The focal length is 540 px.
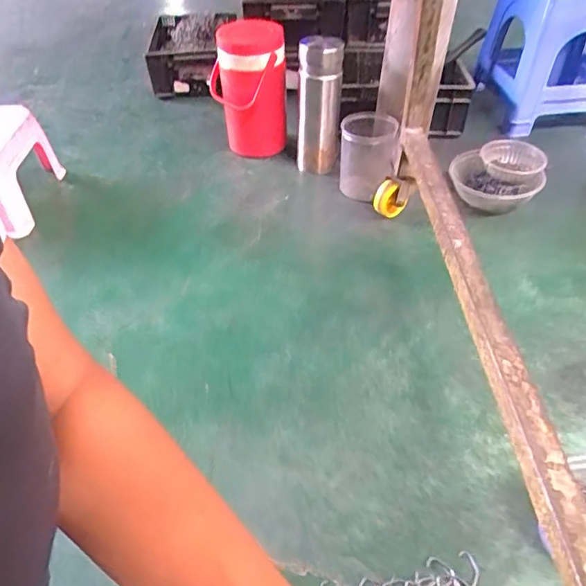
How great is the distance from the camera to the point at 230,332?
2.686 ft

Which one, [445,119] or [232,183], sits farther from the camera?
[445,119]

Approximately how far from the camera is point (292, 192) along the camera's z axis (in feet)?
3.482

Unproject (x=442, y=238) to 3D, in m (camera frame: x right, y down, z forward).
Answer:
(0.195, -0.071, 0.705)

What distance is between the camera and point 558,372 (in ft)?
2.453

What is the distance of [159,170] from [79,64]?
73.9 cm

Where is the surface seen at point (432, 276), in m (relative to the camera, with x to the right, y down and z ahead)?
(0.229, -0.027, 0.883)

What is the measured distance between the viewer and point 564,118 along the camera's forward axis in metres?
1.245

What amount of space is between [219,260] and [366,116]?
1.297ft

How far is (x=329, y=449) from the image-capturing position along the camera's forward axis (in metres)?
0.647

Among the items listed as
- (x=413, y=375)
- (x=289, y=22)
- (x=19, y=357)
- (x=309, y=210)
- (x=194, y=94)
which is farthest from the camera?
(x=194, y=94)

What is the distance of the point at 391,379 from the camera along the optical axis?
2.346 feet

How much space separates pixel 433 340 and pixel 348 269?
0.192 metres

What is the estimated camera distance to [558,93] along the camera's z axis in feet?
3.802

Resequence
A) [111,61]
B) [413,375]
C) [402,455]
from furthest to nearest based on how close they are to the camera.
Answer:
1. [111,61]
2. [413,375]
3. [402,455]

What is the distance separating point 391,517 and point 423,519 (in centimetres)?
3.4

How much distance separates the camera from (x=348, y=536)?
0.578m

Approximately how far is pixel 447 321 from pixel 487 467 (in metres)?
0.228

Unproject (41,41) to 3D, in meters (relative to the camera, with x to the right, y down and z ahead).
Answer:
(-0.804, -0.804, 1.721)

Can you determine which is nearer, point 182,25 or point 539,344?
point 539,344

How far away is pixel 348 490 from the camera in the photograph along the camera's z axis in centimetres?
61.4

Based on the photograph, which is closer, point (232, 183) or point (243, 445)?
point (243, 445)

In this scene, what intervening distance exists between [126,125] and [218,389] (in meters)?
0.842
